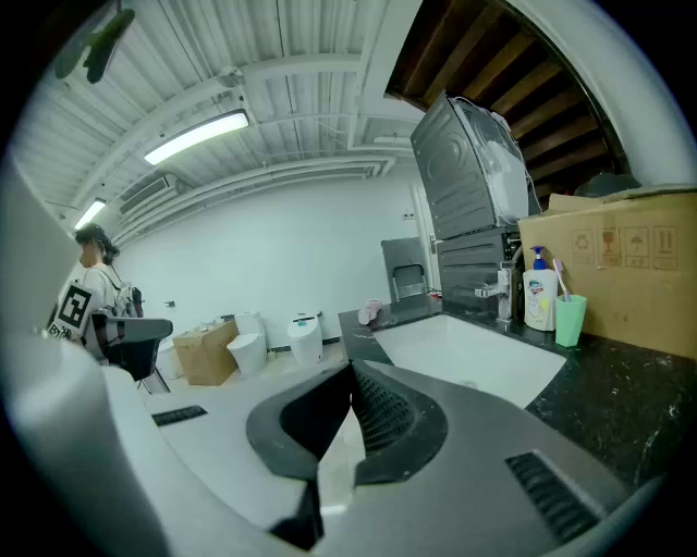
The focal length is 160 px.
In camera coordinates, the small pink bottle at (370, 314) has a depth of 2.0 feet.
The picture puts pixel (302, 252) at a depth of 7.7 feet.
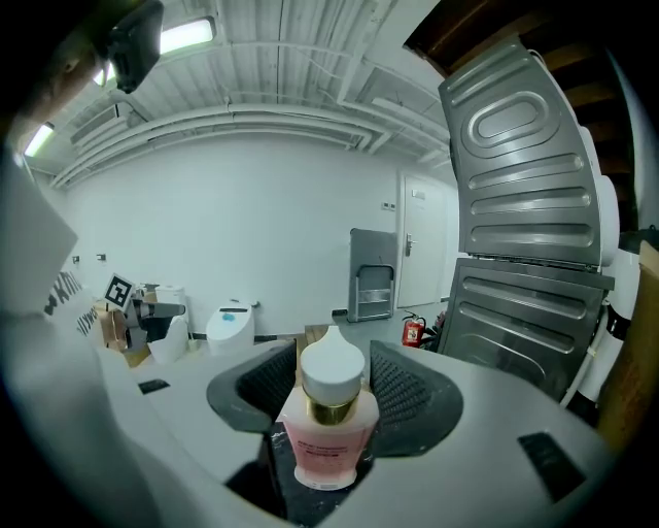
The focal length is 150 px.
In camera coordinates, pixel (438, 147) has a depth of 5.3 feet.
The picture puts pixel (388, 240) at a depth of 6.1 feet.
